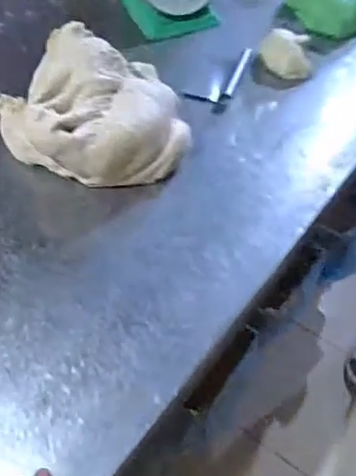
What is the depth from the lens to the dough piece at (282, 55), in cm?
105.9
